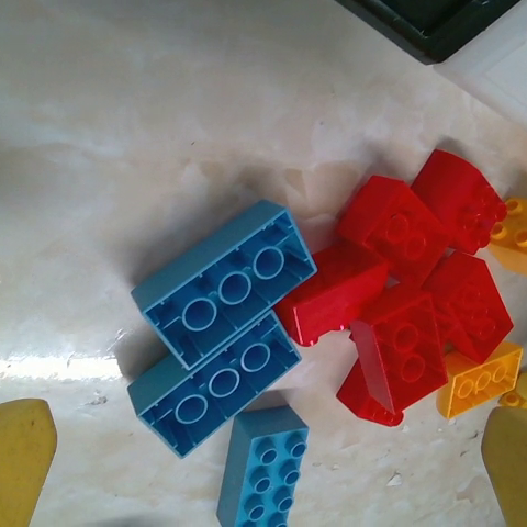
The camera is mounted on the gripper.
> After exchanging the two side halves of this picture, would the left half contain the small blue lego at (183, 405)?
no
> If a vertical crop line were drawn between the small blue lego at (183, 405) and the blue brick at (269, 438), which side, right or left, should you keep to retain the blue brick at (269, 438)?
right
